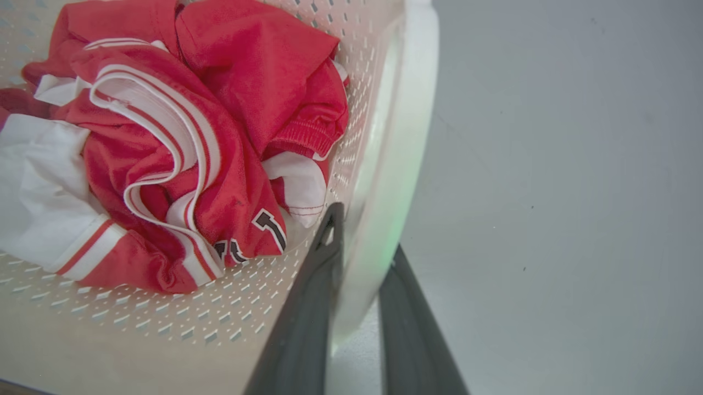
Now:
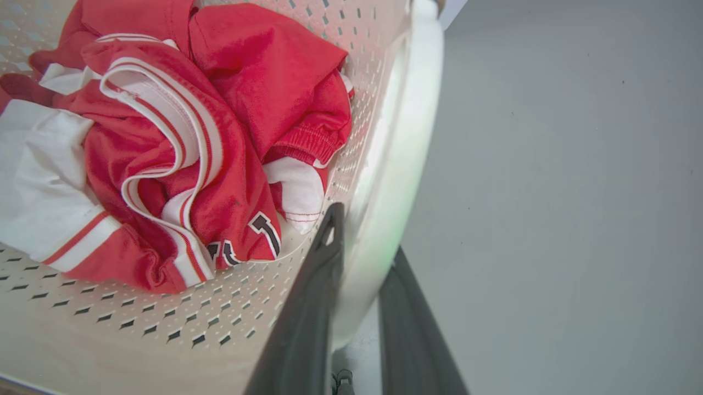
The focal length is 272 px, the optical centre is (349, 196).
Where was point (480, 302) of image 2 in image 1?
[570, 359]
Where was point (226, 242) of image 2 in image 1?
moved
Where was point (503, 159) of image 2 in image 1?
[598, 112]
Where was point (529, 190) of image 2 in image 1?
[644, 162]
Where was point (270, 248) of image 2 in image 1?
moved
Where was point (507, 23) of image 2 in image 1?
out of view
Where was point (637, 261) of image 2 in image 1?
out of view
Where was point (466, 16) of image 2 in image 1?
out of view
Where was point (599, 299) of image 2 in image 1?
out of view
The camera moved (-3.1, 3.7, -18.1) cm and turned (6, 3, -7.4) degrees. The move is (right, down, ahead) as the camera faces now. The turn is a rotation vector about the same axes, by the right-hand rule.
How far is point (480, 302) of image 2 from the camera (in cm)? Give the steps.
In image 1: (570, 359)
Lens distortion: too large to triangulate
Depth by eye ≈ 41.5 cm
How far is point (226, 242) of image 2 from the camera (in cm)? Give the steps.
In image 1: it moved, so can't triangulate
Depth by eye ≈ 18.6 cm
